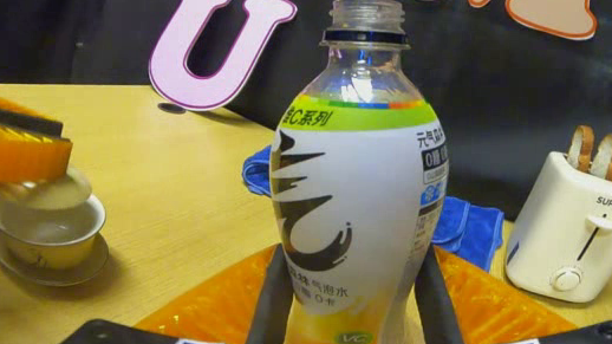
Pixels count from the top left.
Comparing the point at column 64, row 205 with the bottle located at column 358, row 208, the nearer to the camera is the bottle located at column 358, row 208.
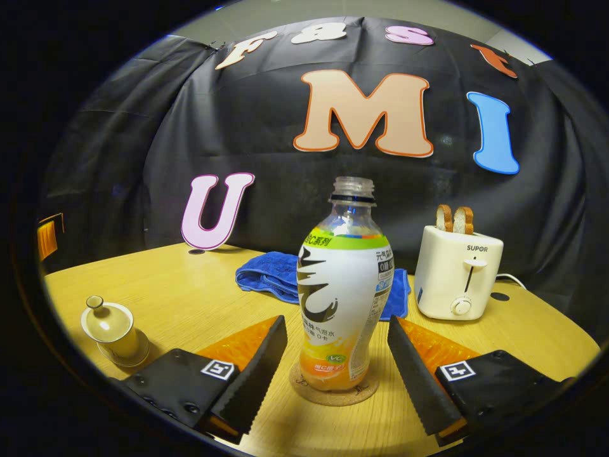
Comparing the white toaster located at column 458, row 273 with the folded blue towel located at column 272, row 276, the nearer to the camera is the white toaster.
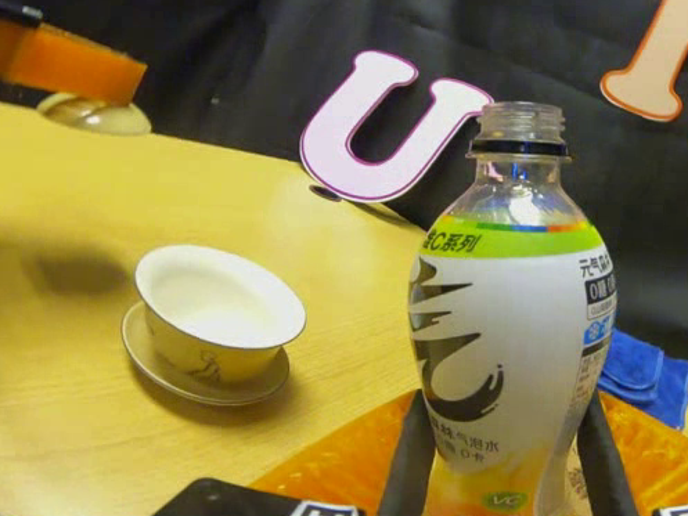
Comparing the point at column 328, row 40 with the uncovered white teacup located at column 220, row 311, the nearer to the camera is the uncovered white teacup located at column 220, row 311.
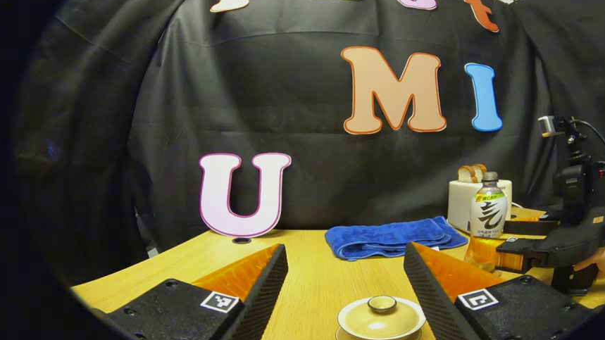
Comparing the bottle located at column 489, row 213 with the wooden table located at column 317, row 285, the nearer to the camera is the bottle.
